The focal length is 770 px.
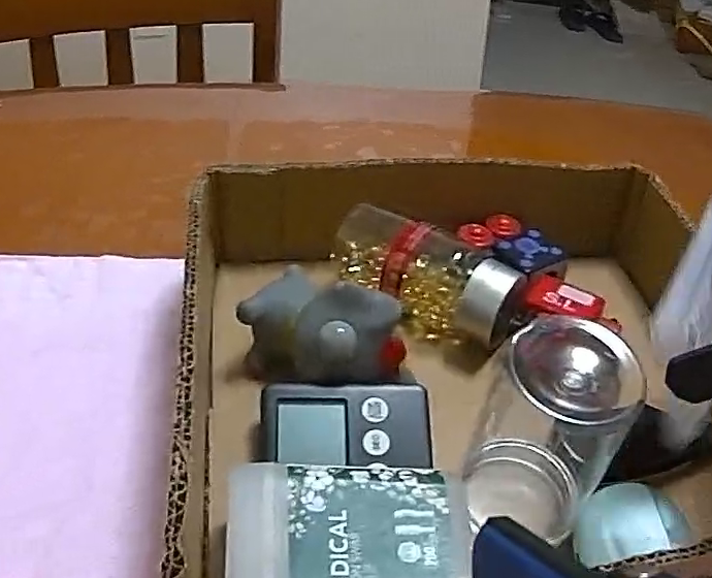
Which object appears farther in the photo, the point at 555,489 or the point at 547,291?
the point at 547,291

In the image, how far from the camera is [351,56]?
6.937 feet

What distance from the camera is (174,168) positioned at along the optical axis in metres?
0.509

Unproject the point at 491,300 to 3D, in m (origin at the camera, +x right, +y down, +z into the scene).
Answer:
(0.061, 0.005, 0.344)

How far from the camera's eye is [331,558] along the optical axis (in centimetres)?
22.9

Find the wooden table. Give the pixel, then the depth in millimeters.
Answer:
[47, 174], 495 millimeters

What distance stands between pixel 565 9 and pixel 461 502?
3510mm

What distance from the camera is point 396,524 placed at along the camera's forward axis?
0.240 meters

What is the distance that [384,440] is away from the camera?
11.61 inches

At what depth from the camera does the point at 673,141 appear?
624mm

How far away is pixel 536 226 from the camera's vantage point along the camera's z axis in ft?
1.395

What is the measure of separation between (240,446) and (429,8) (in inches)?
76.58

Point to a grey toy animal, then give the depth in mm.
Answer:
(321, 324), 306 mm

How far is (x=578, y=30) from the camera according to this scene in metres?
3.171

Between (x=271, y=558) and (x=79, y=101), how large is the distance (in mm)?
478

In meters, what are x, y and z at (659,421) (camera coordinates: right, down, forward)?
(0.134, 0.055, 0.314)

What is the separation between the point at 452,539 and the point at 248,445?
0.104 metres

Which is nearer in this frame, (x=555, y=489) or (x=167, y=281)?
(x=555, y=489)

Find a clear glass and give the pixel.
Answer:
(558, 417)

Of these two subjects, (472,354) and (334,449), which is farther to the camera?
(472,354)

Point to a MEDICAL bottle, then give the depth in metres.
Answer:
(347, 541), 0.234 metres
